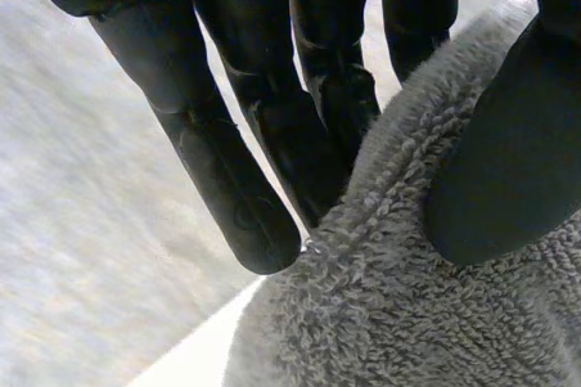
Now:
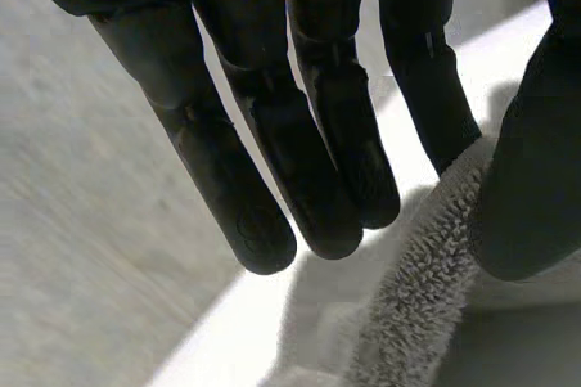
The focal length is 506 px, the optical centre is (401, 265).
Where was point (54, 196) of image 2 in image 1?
[104, 164]
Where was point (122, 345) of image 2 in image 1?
[137, 324]
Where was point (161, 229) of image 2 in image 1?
[199, 216]
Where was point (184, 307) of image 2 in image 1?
[203, 297]
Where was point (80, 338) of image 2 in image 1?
[98, 310]
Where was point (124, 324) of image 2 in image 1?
[143, 304]
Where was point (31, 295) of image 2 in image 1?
[61, 258]
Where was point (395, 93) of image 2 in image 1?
hidden
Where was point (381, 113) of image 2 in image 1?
hidden
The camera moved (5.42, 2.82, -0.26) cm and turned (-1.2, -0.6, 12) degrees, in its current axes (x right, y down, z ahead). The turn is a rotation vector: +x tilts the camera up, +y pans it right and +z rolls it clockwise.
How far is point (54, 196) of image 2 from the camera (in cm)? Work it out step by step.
In image 1: (104, 164)
Lens distortion: small
Corrected for the turn = (104, 164) rotated by (1.2, 0.6, -12) degrees = (95, 217)
Parallax in x = 95 - 54 = 41 px
Pixels from centre = 95 - 401 = -306 px
Depth = (focal length * move right - pixels from centre * move ahead) / parallax = (506 * 5.42 - (-306) * (-0.26)) / 41 = (2742.52 - 79.56) / 41 = 2662.96 / 41 = 65.0 cm
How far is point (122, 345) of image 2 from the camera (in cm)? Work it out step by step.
In image 1: (137, 324)
Lens distortion: small
Corrected for the turn = (137, 324) rotated by (1.2, 0.6, -12) degrees = (161, 366)
Parallax in x = 161 - 122 = 39 px
Pixels from centre = 161 - 401 = -240 px
Depth = (focal length * move right - pixels from centre * move ahead) / parallax = (506 * 5.42 - (-240) * (-0.26)) / 39 = (2742.52 - 62.4) / 39 = 2680.12 / 39 = 68.7 cm
